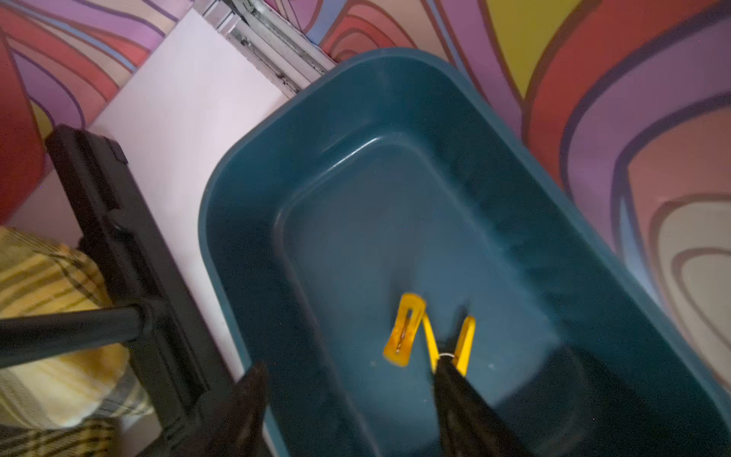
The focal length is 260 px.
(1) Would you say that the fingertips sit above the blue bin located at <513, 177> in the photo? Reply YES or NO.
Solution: NO.
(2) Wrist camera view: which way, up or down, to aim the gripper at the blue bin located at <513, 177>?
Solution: Up.
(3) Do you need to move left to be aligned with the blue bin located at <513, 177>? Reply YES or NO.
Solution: NO.
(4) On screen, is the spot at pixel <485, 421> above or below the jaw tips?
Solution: Below.
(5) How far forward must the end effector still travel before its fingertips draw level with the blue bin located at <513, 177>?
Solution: ~6.1 cm.
